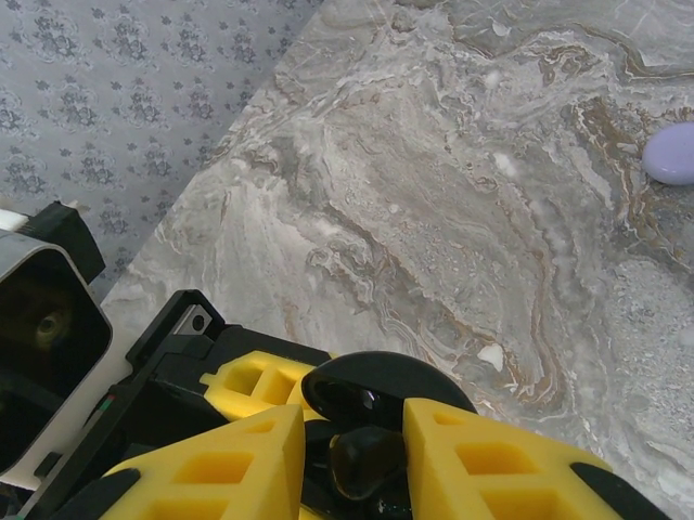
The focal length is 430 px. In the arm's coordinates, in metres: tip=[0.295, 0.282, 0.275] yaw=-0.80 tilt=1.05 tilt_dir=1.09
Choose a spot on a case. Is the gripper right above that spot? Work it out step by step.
Case: at (380, 395)
Going straight down, the gripper lands at: (353, 420)
Error right in the image ≈ 0.004 m
Error up in the image ≈ 0.006 m
Image right, in the arm's axes = (cos(yaw), sin(yaw)) = (cos(-0.80), sin(-0.80)) = (0.697, -0.717)
Image up, in the arm's axes = (-sin(yaw), cos(yaw)) = (0.717, 0.697)
Move = error right * image right + error up * image up = 0.004 * (0.697, -0.717) + 0.006 * (0.717, 0.697) = (0.007, 0.001) m
Goal = tip + move = (0.295, 0.282) + (0.007, 0.001) = (0.302, 0.283) m
Distance to move = sqrt(0.007^2 + 0.001^2) = 0.007 m
Lined up (within 0.02 m)? 0.007 < 0.02, so yes
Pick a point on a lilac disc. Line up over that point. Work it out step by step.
Lilac disc: at (675, 155)
Going straight down, the gripper lands at: (353, 420)
Error right in the image ≈ 0.148 m
Error up in the image ≈ 0.201 m
Image right, in the arm's axes = (cos(yaw), sin(yaw)) = (cos(-0.80), sin(-0.80)) = (0.697, -0.717)
Image up, in the arm's axes = (-sin(yaw), cos(yaw)) = (0.717, 0.697)
Move = error right * image right + error up * image up = 0.148 * (0.697, -0.717) + 0.201 * (0.717, 0.697) = (0.247, 0.034) m
Goal = tip + move = (0.295, 0.282) + (0.247, 0.034) = (0.542, 0.316) m
Distance to move = sqrt(0.247^2 + 0.034^2) = 0.249 m
Lined up before moving (within 0.02 m)? 0.249 >= 0.02, so no
